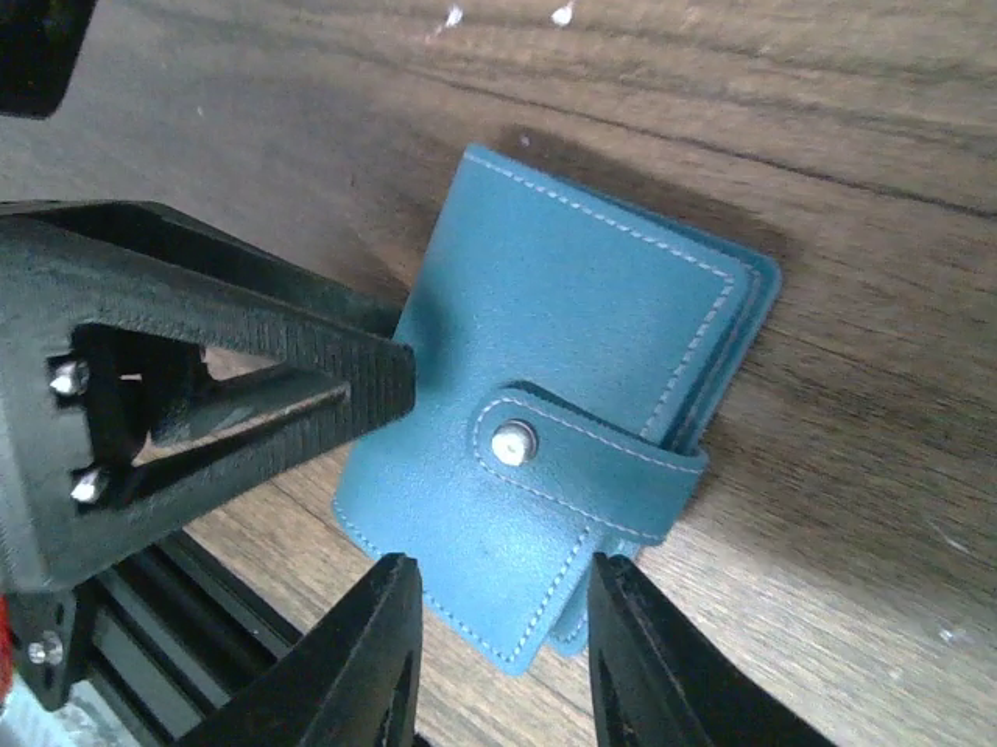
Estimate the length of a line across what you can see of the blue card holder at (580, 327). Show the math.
Physical size ≈ 10.5 cm
Edge pixels: (459, 633), (627, 205)
Size in pixels = √((627 − 459)² + (633 − 205)²) = 460 px
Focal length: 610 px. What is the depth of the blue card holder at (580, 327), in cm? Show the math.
Distance from the camera = focal length × physical size / size in pixels = 610 × 10.5 / 460 = 13.9 cm
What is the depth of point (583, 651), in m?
0.151
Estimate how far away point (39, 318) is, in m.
0.098
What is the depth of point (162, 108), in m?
0.230
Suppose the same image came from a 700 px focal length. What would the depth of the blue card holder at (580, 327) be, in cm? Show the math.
Distance from the camera = focal length × physical size / size in pixels = 700 × 10.5 / 460 = 16.0 cm
